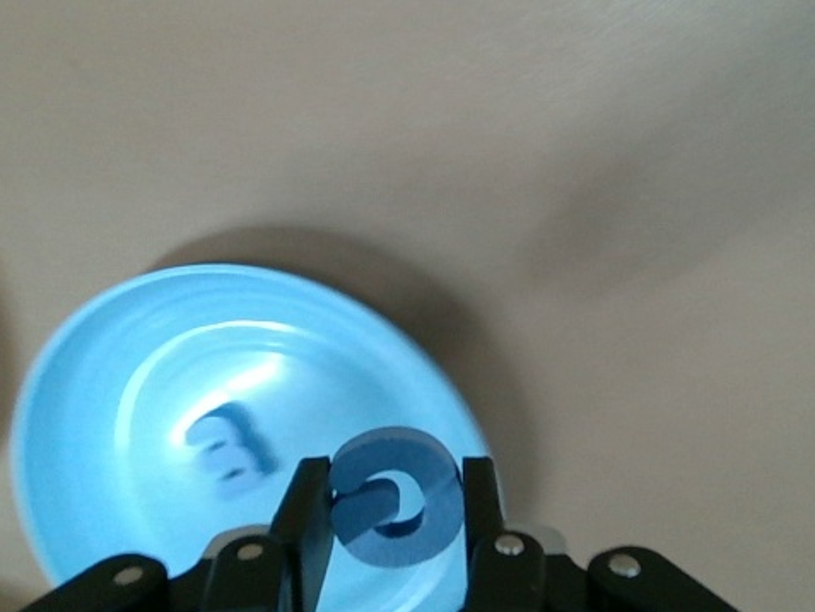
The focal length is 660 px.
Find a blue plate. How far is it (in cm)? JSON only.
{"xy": [175, 400], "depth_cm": 26.7}
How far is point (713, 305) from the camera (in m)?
0.240
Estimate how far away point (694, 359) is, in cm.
24.6
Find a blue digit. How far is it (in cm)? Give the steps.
Position in the image: (385, 541)
Endpoints: (396, 428), (396, 566)
Size in the image = 566 - 428 = 138 px
Actual size ≈ 3.2 cm
Depth = focal length * actual size / size in the image = 660 * 3.2 / 138 = 15.3 cm
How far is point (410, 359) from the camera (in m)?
0.248
